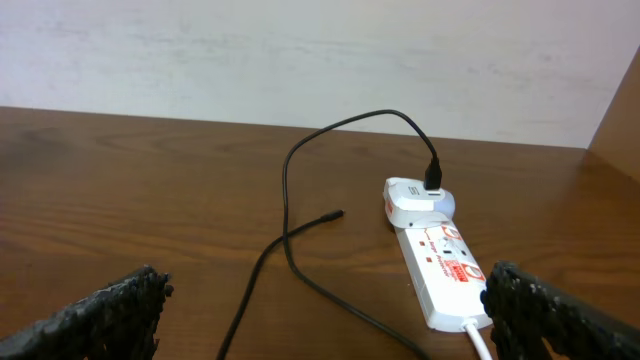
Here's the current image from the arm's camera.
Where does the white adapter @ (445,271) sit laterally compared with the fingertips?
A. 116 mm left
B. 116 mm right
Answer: B. 116 mm right
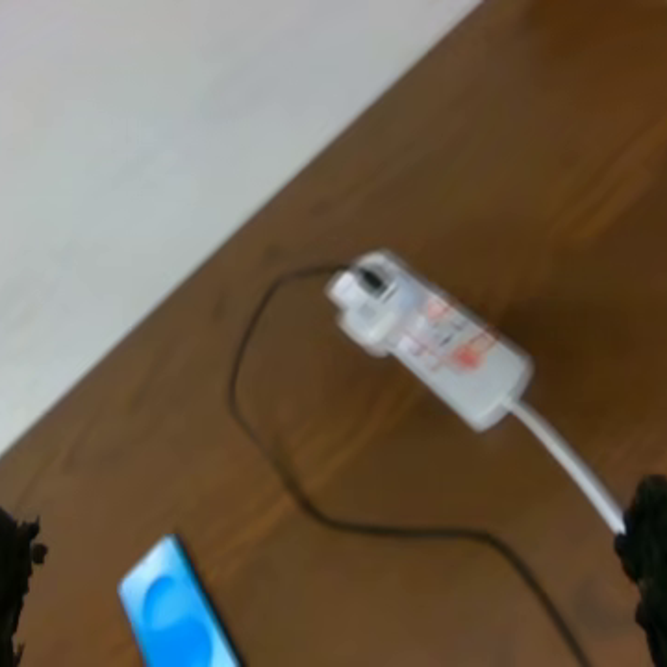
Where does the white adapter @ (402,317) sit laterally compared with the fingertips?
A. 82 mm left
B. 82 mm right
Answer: B. 82 mm right
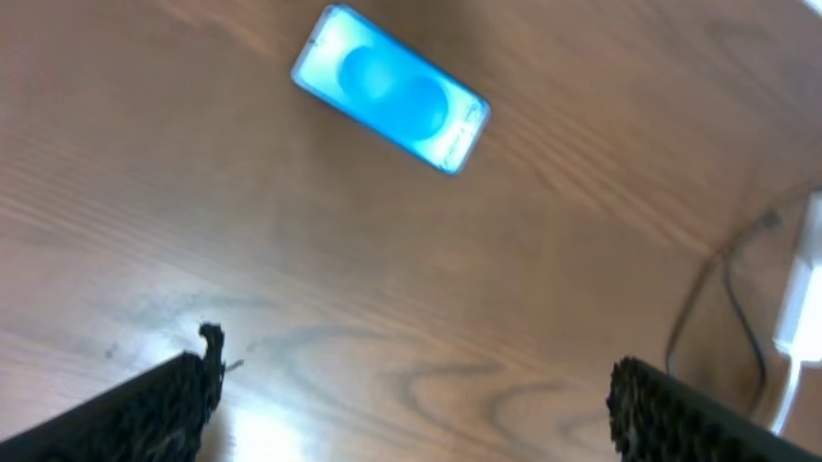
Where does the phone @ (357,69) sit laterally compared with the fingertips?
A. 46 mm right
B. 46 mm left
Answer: B. 46 mm left
